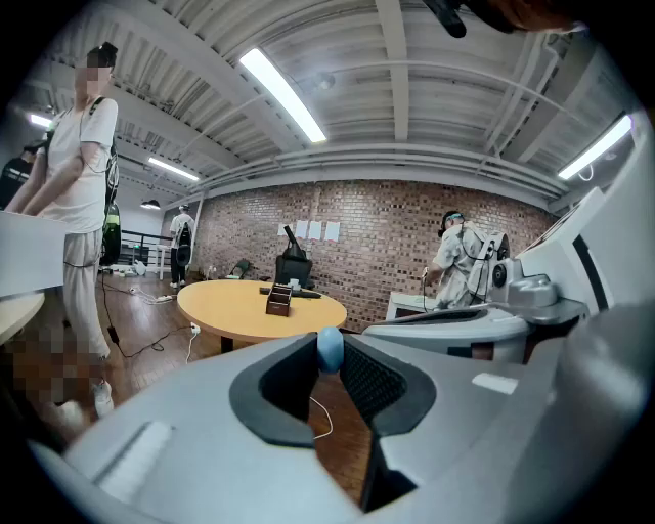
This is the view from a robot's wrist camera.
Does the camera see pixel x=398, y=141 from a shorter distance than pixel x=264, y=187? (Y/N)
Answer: Y
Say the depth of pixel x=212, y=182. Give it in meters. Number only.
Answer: 3.19
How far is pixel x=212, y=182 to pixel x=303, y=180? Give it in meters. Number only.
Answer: 2.63
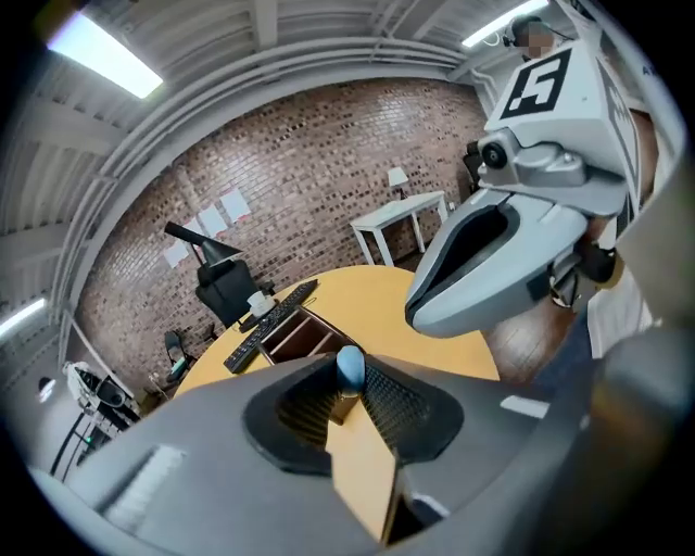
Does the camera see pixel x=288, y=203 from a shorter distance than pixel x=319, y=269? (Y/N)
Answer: Y
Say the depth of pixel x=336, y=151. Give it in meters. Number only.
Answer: 1.50
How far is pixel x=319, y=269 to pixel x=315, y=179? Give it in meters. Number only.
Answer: 0.97
